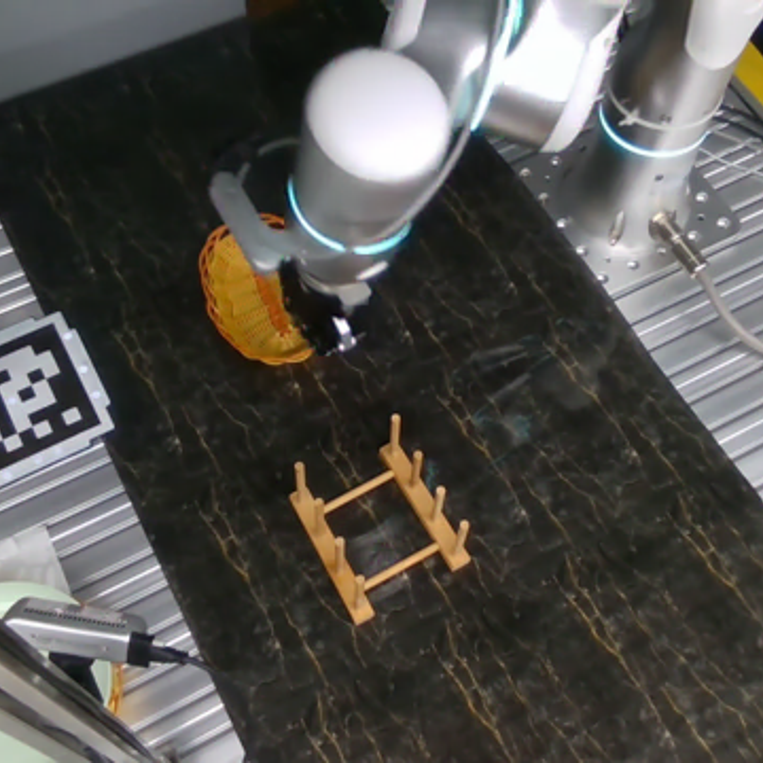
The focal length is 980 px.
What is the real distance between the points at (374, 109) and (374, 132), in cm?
1.4
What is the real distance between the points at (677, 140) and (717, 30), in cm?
16.3
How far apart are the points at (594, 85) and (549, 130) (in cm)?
4.5
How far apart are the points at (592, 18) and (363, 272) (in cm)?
25.8
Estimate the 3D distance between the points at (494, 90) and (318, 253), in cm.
18.2
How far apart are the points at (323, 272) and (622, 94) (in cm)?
44.1
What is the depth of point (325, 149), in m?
0.636
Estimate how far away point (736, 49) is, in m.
0.959
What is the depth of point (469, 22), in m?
0.685
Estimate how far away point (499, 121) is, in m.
0.736
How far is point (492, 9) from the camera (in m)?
0.698
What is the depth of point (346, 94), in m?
0.596
